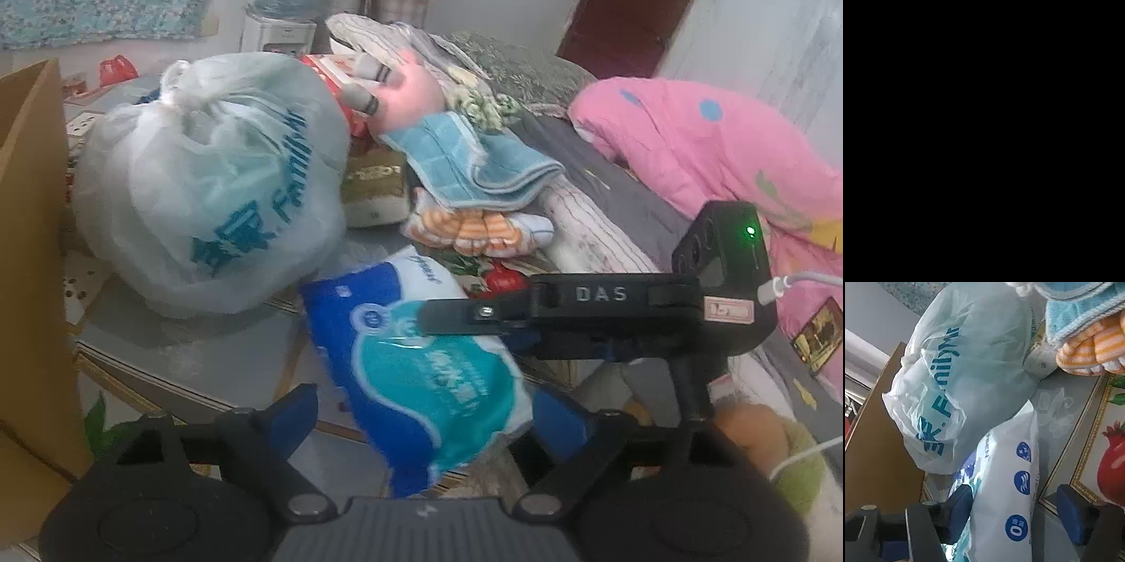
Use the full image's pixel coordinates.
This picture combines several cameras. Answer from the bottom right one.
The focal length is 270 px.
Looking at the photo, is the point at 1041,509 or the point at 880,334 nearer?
the point at 1041,509

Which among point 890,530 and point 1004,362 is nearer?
point 890,530

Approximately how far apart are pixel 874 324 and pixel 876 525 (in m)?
2.036

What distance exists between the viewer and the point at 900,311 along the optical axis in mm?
1761

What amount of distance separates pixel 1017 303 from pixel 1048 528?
21.9 centimetres

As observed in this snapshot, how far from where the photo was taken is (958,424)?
9.38 inches

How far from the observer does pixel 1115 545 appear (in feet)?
0.206

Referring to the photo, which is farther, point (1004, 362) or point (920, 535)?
point (1004, 362)

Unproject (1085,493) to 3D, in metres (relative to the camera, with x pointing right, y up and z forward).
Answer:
(0.057, -0.041, 0.146)

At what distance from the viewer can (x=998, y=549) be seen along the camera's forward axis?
115mm

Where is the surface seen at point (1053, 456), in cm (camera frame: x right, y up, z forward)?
(4.6, -2.3, 18.3)

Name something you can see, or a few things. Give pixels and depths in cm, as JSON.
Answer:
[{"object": "pack", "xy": [1009, 481], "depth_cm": 13.3}]

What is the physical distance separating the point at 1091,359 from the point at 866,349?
1.977 m

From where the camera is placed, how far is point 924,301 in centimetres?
175.2

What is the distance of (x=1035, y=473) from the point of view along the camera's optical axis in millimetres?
143

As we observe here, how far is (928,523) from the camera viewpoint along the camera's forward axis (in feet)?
0.268

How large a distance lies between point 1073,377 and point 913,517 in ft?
0.547

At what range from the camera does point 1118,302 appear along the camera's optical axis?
0.411ft
